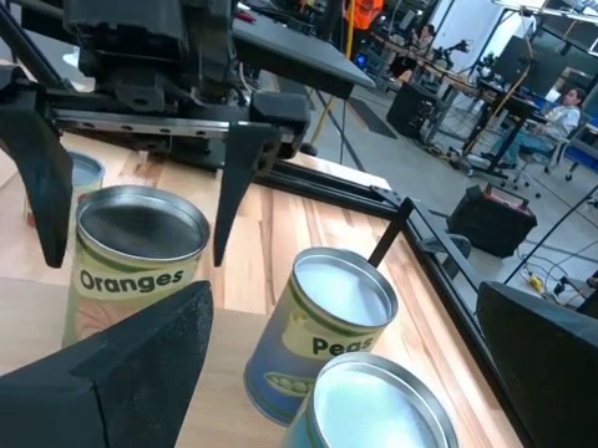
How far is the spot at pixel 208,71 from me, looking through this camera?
About 9.2 inches from the camera.
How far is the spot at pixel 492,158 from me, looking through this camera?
About 168.3 inches from the camera.
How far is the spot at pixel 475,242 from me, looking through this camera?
About 112.2 inches from the camera.
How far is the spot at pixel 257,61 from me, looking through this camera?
About 35.5 inches from the camera.
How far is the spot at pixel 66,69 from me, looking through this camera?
About 28.1 inches from the camera.
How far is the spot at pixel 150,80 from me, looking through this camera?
About 8.5 inches from the camera.
